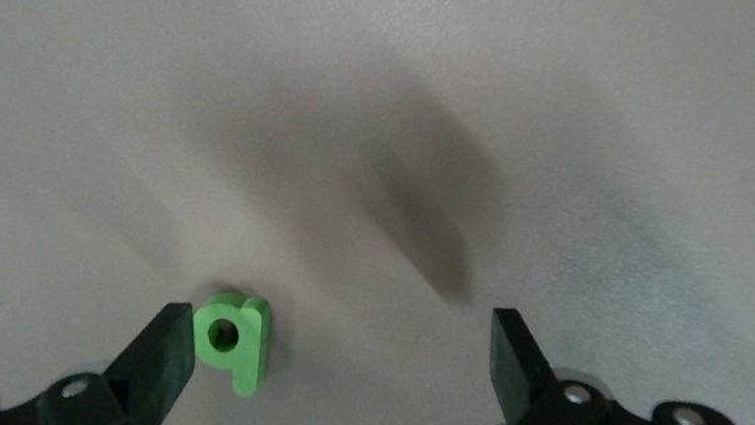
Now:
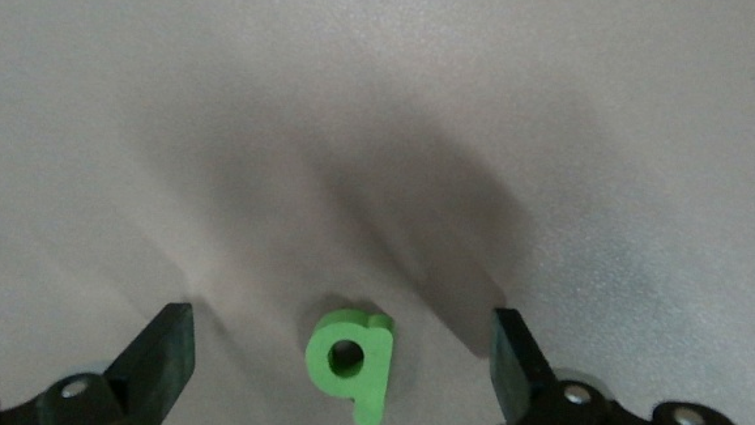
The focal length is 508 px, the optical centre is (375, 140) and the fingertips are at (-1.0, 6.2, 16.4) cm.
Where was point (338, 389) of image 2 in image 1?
[219, 360]
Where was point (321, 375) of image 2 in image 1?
[204, 349]
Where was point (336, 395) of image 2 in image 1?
[217, 366]
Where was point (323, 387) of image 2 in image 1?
[205, 359]
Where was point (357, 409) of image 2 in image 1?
[235, 379]
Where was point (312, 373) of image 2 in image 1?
[198, 347]
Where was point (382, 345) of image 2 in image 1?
[252, 323]
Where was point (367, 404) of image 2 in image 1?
[243, 374]
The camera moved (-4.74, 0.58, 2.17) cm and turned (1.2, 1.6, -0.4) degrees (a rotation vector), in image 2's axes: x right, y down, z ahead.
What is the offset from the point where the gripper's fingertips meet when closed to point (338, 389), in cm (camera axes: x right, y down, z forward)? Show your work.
In image 1: (219, 360)
Lens distortion: small
With the camera's turn undone = (219, 360) rotated by (-1.2, -1.6, 0.4) degrees = (200, 374)
Parallax in x = 200 - 338 = -138 px
Pixels from centre = 200 - 375 = -175 px
Depth = (focal length * move right - pixels from centre * move ahead) / parallax = (508 * (-4.74) - (-175) * 2.17) / (-138) = (-2407.92 - (-379.75)) / (-138) = -2028.17 / (-138) = 14.7 cm
Right of the camera = (x - centre x) * depth / focal length = (338 - 375) * 14.7 / 508 = -1.1 cm
Down from the camera = (y - centre y) * depth / focal length = (389 - 140) * 14.7 / 508 = 7.2 cm
From the fingertips = (right, down, depth) - fingertips = (-1.1, 7.2, 14.7) - (-1.0, 6.2, 16.4) = (-0.1, 1.0, -1.7) cm
Between the fingers? yes
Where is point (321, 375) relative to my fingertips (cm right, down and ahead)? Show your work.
In image 1: (204, 349)
Lens distortion: small
With the camera's turn undone = (204, 349) rotated by (-1.2, -1.6, 0.4) degrees = (185, 362)
Parallax in x = 185 - 321 = -136 px
Pixels from centre = 185 - 375 = -190 px
Depth = (focal length * move right - pixels from centre * move ahead) / parallax = (508 * (-4.74) - (-190) * 2.17) / (-136) = (-2407.92 - (-412.3)) / (-136) = -1995.62 / (-136) = 14.7 cm
Right of the camera = (x - centre x) * depth / focal length = (321 - 375) * 14.7 / 508 = -1.6 cm
Down from the camera = (y - centre y) * depth / focal length = (375 - 140) * 14.7 / 508 = 6.8 cm
From the fingertips = (right, down, depth) - fingertips = (-1.6, 6.8, 14.7) - (-1.0, 6.2, 16.4) = (-0.6, 0.6, -1.7) cm
Between the fingers? yes
